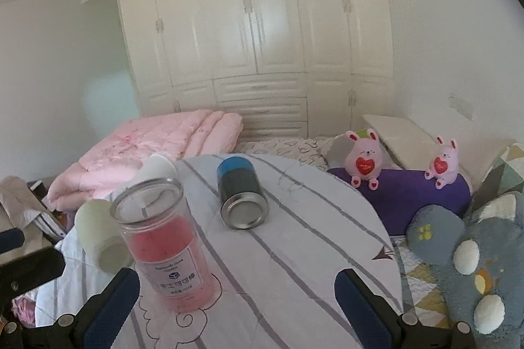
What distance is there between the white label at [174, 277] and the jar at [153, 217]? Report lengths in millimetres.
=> 62
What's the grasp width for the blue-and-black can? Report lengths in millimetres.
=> 57
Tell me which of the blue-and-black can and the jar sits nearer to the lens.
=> jar
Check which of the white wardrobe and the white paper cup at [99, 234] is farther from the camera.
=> white wardrobe
